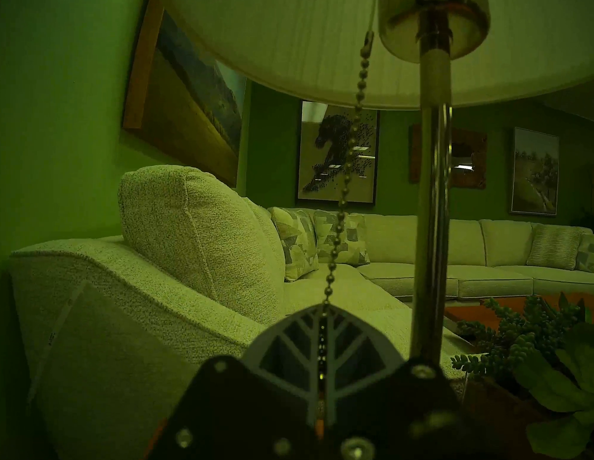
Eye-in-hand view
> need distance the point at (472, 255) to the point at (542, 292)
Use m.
0.70 m
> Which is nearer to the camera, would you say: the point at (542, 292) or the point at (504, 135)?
the point at (542, 292)
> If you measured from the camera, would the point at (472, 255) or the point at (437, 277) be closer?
the point at (437, 277)
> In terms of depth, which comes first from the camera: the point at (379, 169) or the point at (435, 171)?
the point at (435, 171)
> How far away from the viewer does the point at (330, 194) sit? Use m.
2.71 m
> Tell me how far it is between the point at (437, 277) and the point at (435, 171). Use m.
0.04 m
